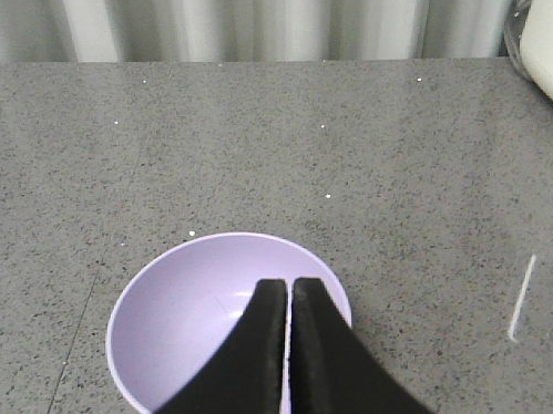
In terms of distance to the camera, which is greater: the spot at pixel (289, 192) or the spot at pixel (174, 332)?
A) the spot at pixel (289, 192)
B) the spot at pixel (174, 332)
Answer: A
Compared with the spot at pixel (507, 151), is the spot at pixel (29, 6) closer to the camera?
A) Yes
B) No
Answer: B
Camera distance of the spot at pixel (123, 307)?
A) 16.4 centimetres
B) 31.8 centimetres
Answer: B
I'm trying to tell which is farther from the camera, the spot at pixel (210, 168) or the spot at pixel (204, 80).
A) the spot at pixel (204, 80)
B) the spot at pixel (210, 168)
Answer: A
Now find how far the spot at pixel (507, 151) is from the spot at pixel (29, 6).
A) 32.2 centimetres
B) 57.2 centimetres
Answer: B
